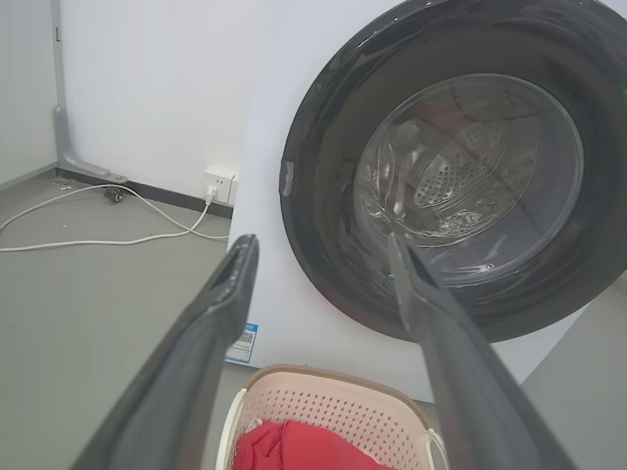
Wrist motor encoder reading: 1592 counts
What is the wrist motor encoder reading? 1592 counts
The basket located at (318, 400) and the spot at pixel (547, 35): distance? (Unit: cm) roughly 60.8 cm
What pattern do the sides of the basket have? The sides are covered in rows of small holes.
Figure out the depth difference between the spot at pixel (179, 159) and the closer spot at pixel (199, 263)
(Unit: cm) Just about 16.3 cm.
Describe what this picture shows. A two-fingered gripper is in front of a white front-loading washing machine with a dark round door, with a pale basket holding red fabric below it and a white cable on the grey floor to the left.
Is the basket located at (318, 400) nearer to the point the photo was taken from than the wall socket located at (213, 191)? Yes.
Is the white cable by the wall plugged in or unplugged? The white cable is plugged in at the wall.
